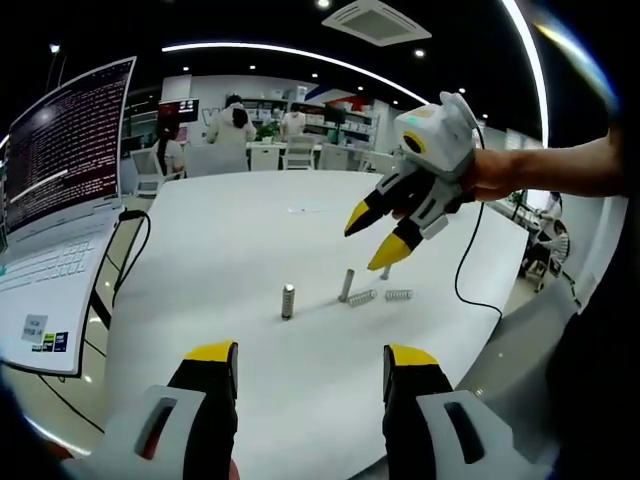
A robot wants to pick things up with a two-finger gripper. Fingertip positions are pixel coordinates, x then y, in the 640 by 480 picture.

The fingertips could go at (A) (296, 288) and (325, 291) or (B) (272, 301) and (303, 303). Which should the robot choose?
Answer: B

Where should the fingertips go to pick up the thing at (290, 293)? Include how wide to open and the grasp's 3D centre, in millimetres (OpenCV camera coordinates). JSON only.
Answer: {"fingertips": [[271, 303], [304, 304]], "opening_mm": 45, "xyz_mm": [-37, 74, 279]}

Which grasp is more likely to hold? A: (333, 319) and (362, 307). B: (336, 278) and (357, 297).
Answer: B

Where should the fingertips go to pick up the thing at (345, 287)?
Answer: [[336, 285], [356, 289]]

